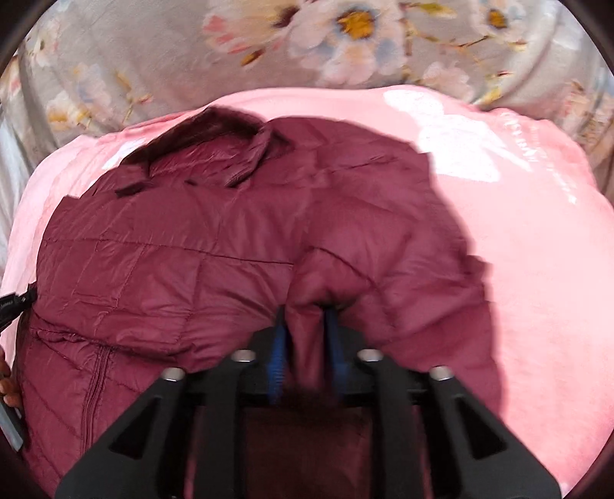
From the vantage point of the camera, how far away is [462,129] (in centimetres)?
28.0

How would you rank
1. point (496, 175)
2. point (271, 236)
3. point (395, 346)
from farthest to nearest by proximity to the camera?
point (496, 175), point (271, 236), point (395, 346)

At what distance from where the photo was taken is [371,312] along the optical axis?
0.11m

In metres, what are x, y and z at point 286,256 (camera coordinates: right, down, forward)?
(-0.012, 0.004, 0.142)

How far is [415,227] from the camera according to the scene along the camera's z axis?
129 millimetres

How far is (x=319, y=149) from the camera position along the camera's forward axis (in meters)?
0.20

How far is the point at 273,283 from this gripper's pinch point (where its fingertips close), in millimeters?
26

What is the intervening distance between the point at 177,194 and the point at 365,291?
0.553ft

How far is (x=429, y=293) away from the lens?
11.1cm

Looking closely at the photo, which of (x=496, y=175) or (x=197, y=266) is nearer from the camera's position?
(x=197, y=266)

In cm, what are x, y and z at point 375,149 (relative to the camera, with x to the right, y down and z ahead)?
(5.8, -8.4, 17.9)

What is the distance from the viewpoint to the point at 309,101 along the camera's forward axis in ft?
1.08

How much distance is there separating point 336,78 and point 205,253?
0.42m

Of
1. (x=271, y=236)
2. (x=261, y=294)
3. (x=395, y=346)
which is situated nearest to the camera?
(x=395, y=346)

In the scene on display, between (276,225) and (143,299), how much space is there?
0.11 m

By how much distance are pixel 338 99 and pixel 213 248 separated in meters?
0.34

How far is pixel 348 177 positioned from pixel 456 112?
0.37 meters

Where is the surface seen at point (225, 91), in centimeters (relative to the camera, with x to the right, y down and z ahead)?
(-16.4, -31.6, 37.6)

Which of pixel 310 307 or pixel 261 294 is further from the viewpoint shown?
pixel 261 294

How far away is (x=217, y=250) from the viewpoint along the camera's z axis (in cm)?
14.9

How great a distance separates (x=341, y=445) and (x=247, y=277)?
0.339ft

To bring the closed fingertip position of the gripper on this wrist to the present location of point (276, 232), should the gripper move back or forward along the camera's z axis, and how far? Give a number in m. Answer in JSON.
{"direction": "forward", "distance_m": 0.021}

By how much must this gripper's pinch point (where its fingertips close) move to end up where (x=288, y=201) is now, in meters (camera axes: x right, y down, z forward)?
(-0.014, -0.069, 0.030)

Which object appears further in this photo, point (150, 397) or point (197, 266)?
point (197, 266)

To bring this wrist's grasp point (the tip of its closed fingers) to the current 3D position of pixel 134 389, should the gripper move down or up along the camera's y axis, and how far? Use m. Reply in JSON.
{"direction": "down", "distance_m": 0.047}

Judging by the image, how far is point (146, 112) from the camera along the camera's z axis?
0.38m

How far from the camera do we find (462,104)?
13.60 inches
